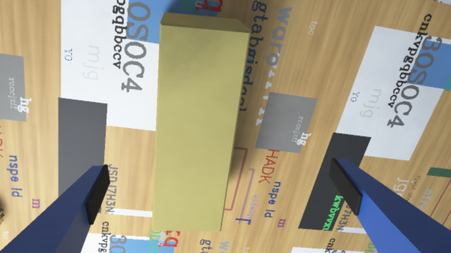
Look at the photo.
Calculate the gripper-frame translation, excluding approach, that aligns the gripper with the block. left: 1.1 cm / up: 0.5 cm
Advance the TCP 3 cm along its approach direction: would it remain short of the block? yes
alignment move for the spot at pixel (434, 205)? right: 20.4 cm / down: 11.3 cm
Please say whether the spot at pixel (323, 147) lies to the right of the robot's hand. yes
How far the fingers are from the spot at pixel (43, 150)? 15.5 cm
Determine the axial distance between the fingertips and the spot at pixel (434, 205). 10.0 cm
